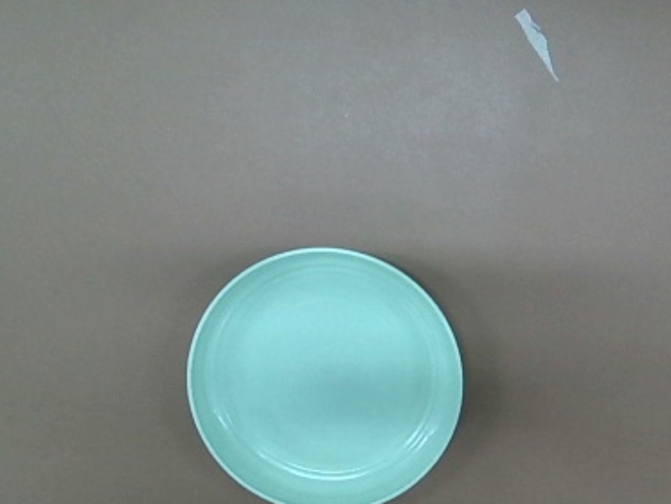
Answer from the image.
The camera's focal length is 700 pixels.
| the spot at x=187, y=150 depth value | 51.8 centimeters |
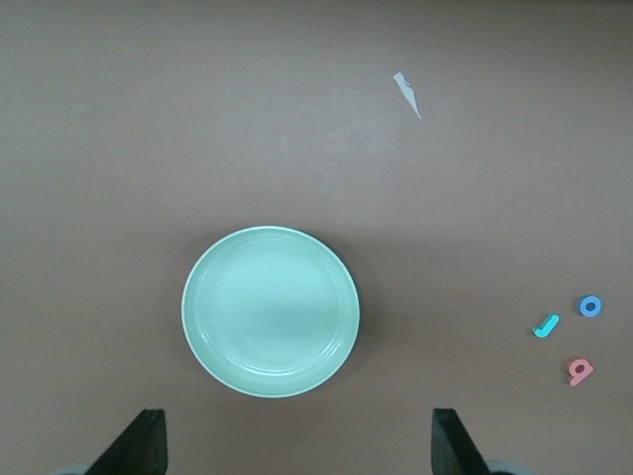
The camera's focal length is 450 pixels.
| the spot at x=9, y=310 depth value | 53.6 centimeters |
